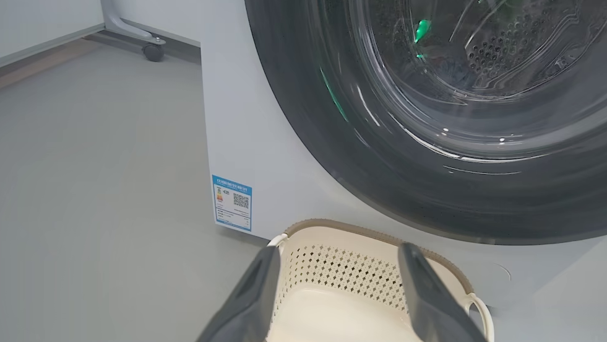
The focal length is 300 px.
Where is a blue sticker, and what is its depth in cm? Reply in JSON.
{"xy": [231, 202], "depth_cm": 45.8}
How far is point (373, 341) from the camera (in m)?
0.443
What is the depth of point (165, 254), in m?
0.460
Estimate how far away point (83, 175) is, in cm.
51.5
